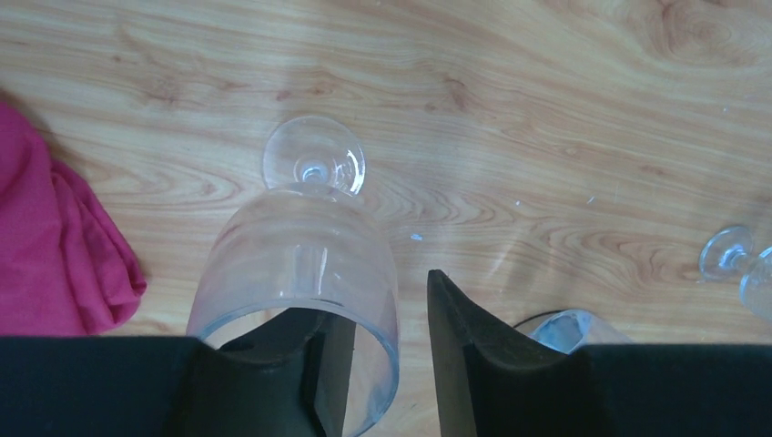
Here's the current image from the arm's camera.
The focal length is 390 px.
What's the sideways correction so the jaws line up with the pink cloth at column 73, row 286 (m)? 0.192 m to the left
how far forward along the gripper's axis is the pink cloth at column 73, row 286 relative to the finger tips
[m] 0.035 m
